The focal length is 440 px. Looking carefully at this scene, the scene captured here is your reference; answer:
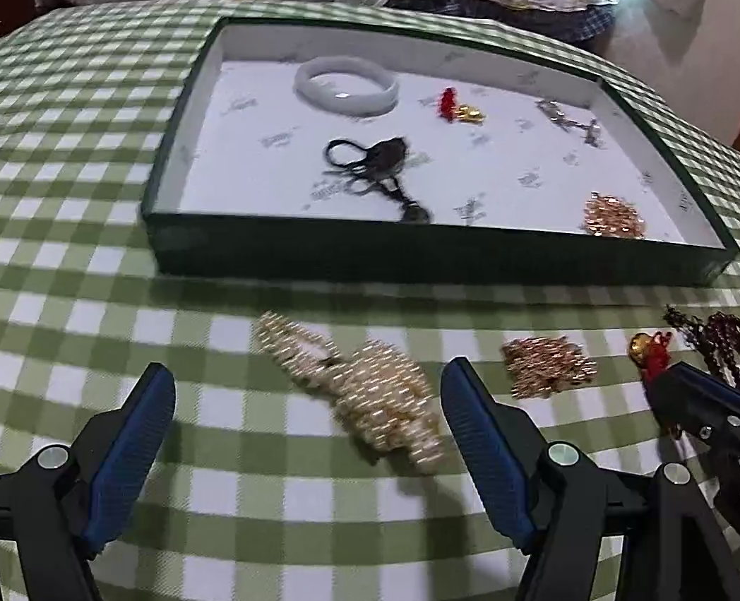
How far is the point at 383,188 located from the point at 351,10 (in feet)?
1.116

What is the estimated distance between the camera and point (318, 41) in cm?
27.4

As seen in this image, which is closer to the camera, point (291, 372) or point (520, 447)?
point (520, 447)

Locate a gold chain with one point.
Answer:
(614, 214)

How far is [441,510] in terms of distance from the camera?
130 millimetres

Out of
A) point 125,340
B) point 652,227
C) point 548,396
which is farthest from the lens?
point 652,227

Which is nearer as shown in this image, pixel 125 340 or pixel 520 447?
pixel 520 447

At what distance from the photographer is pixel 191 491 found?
0.117m

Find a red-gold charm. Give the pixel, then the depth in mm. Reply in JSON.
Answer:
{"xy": [459, 108], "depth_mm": 274}

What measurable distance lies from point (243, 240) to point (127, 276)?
55 millimetres

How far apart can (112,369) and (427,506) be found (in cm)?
11.7

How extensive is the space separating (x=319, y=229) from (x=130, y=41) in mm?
302

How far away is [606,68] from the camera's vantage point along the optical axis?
1.706 feet

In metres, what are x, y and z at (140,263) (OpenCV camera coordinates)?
(-0.094, -0.014, 0.160)

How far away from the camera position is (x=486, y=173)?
239 mm

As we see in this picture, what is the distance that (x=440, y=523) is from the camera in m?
0.127

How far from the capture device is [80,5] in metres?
1.046

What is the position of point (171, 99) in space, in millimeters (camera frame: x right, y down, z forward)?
(-124, -127, 232)

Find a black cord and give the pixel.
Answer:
[374,168]

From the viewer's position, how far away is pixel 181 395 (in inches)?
5.26
